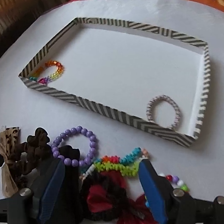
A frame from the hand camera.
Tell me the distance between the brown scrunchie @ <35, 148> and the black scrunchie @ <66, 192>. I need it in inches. 3.0 in
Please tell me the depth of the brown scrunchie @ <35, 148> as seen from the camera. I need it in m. 0.196 m
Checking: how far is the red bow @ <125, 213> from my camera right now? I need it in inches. 6.0 in
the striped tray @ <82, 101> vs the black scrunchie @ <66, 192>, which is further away the striped tray
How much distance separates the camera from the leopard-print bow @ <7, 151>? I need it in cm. 19.7 cm
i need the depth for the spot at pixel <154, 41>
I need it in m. 0.323 m
